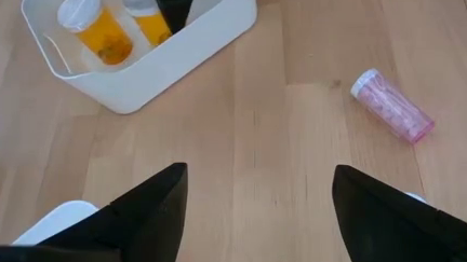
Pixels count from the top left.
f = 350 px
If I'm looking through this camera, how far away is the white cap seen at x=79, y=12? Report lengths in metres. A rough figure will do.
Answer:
0.32
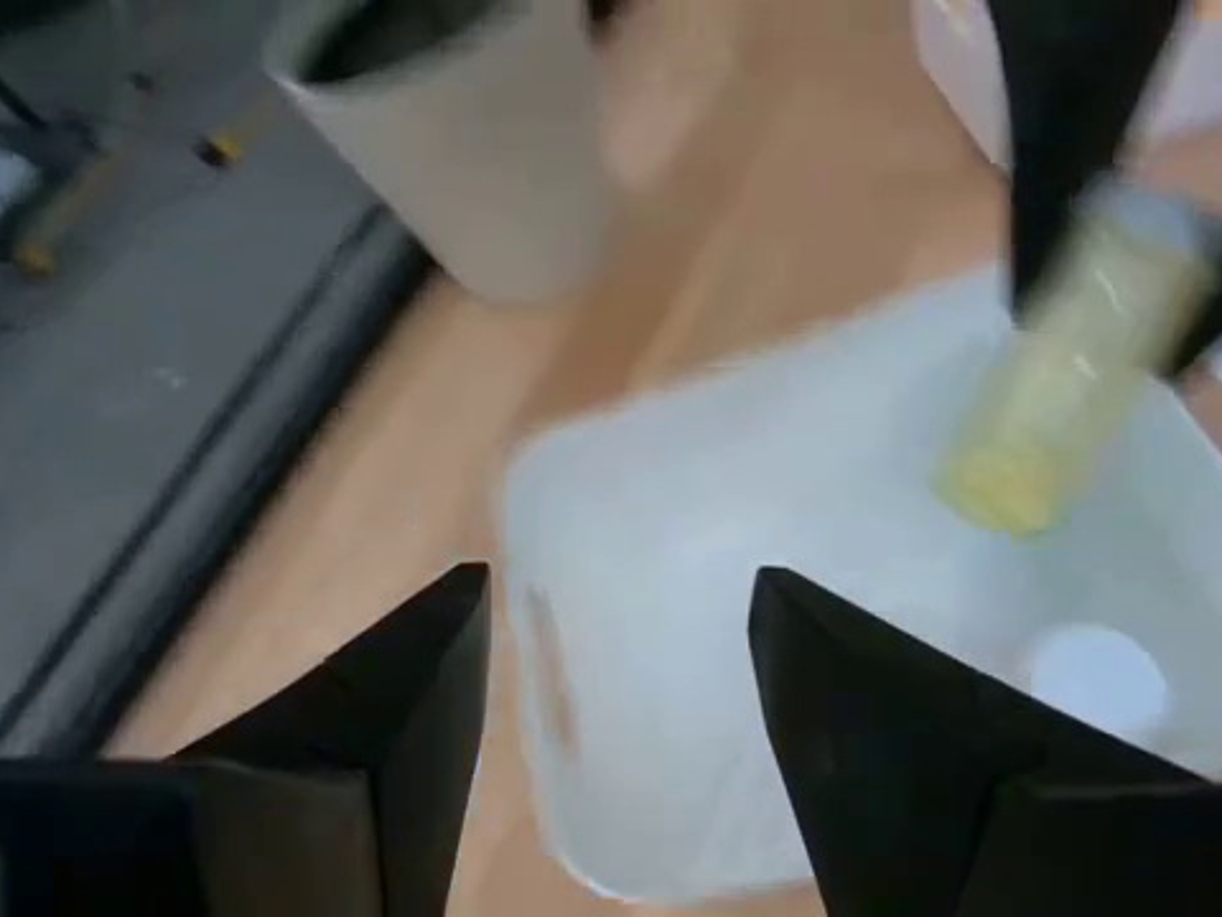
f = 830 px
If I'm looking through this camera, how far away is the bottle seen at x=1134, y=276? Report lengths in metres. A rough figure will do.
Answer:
0.14
